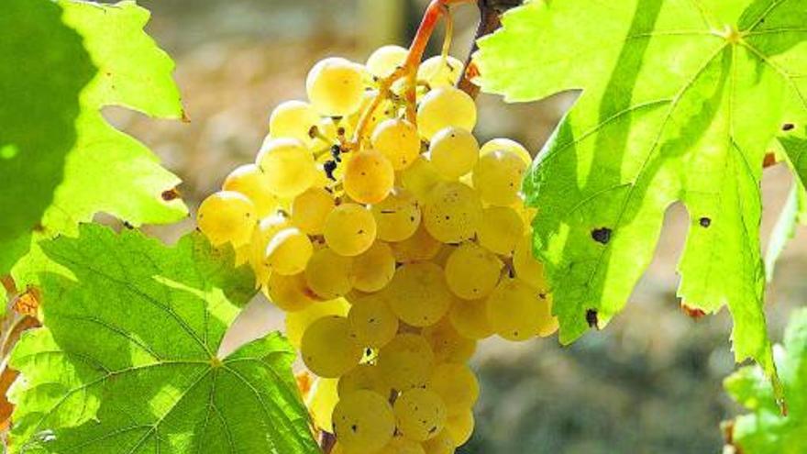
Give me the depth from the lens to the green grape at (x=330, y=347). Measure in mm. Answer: about 546 mm
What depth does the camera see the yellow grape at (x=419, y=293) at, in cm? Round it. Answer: about 54 cm
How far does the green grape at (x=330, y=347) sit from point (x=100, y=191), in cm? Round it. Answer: about 7 cm
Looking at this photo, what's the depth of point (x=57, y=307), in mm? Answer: about 544 mm
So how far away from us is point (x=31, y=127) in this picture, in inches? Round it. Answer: about 21 in
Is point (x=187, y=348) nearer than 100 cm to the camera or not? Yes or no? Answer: yes
